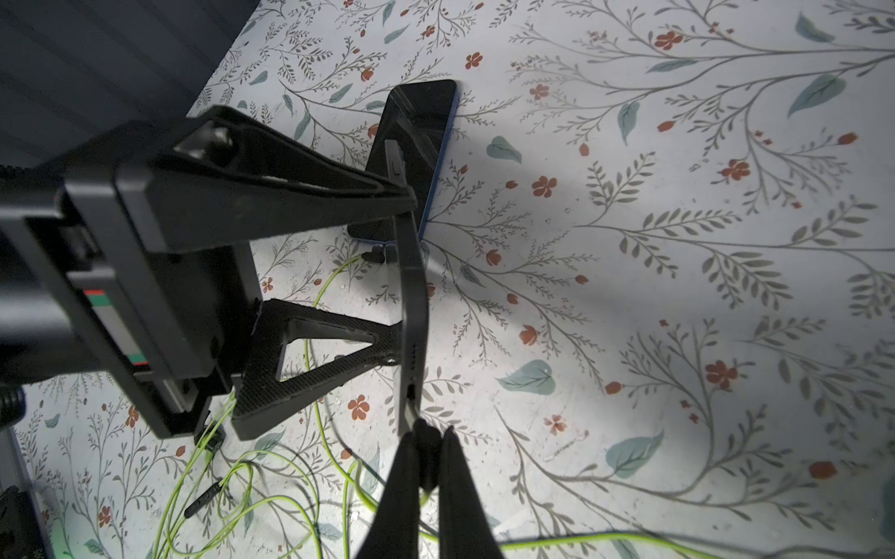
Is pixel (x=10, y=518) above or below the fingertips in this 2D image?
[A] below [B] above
A
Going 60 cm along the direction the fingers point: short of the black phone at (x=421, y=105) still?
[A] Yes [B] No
B
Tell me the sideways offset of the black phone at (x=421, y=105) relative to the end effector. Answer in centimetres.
1.3 cm to the left
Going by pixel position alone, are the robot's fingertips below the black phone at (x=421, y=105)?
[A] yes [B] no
A
